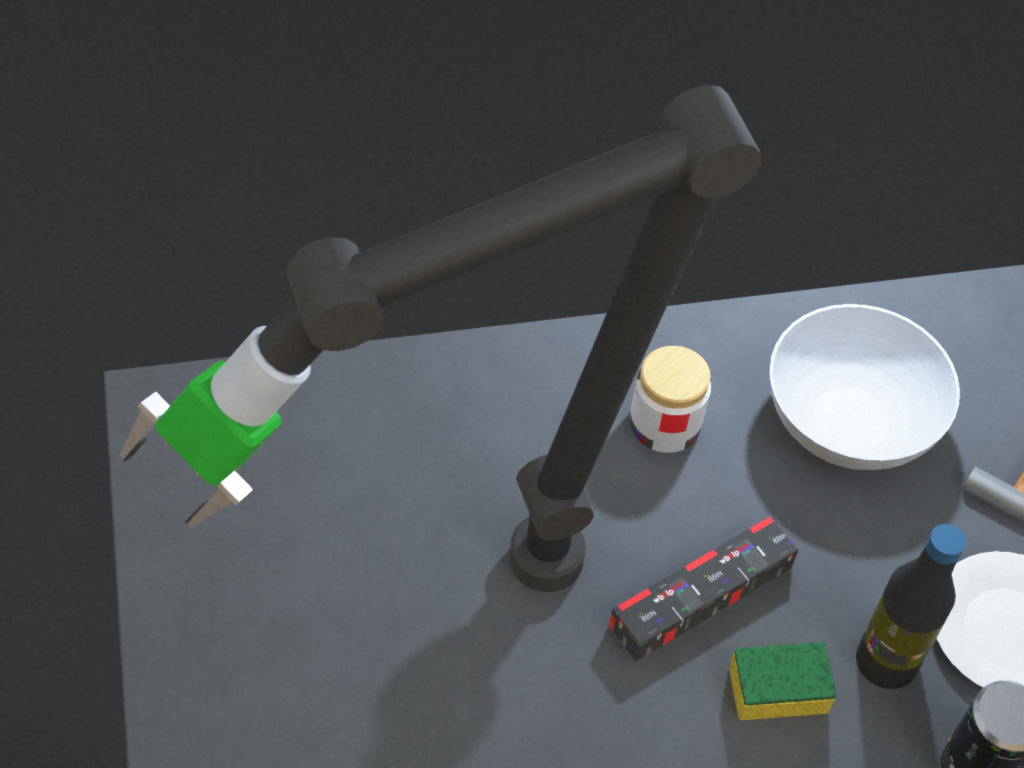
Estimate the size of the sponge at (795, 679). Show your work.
Real span ≈ 9.2 cm
Edge pixels: (732, 684), (832, 677)
Span in pixels = √((832 - 732)² + (684 - 677)²) = 100 px
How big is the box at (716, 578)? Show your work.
Real span ≈ 19.6 cm
Edge pixels: (618, 638), (787, 537)
Span in pixels = √((787 - 618)² + (638 - 537)²) = 197 px
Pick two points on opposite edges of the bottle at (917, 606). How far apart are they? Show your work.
Real span ≈ 5.9 cm
Edge pixels: (884, 590), (945, 620)
Span in pixels = √((945 - 884)² + (620 - 590)²) = 68 px
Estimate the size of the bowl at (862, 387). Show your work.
Real span ≈ 18.8 cm
Edge pixels: (770, 387), (958, 387)
Span in pixels = 958 - 770 = 188 px
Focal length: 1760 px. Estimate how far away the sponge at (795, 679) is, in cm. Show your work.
Depth = focal length × real span / span in pixels = 1760 × 9.2 / 100 = 161.9 cm
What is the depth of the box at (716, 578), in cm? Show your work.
Depth = focal length × real span / span in pixels = 1760 × 19.6 / 197 = 175.1 cm
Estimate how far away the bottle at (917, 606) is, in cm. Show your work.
Depth = focal length × real span / span in pixels = 1760 × 5.9 / 68 = 152.7 cm
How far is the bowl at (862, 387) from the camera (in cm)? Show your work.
Depth = focal length × real span / span in pixels = 1760 × 18.8 / 188 = 176.0 cm
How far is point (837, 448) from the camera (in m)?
1.80
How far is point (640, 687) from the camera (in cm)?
164.2
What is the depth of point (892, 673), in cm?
162.8
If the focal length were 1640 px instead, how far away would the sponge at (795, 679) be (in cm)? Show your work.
Depth = focal length × real span / span in pixels = 1640 × 9.2 / 100 = 150.9 cm
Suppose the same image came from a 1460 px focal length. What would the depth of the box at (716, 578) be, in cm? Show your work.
Depth = focal length × real span / span in pixels = 1460 × 19.6 / 197 = 145.3 cm
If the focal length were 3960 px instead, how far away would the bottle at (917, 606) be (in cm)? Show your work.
Depth = focal length × real span / span in pixels = 3960 × 5.9 / 68 = 343.6 cm
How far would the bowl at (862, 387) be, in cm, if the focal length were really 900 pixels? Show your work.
Depth = focal length × real span / span in pixels = 900 × 18.8 / 188 = 90.0 cm
